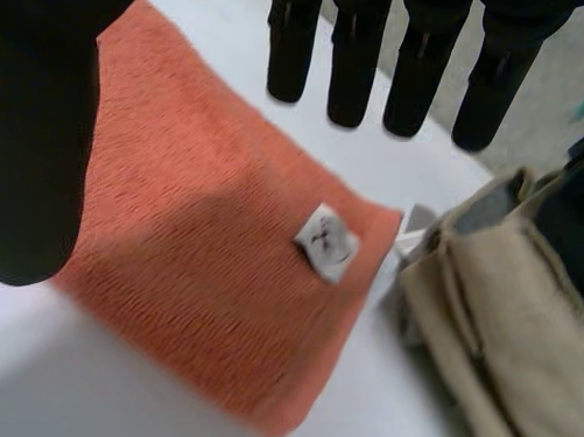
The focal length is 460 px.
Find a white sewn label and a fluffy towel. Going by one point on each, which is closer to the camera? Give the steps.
White sewn label: at (325, 239), depth: about 26.7 cm
Fluffy towel: at (185, 262), depth: about 20.6 cm
Comparison: 20.6 < 26.7
Closer to the camera: fluffy towel
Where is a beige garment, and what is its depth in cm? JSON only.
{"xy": [558, 406], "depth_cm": 17.8}
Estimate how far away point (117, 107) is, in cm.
24.8
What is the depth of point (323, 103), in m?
0.415
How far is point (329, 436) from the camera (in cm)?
19.0
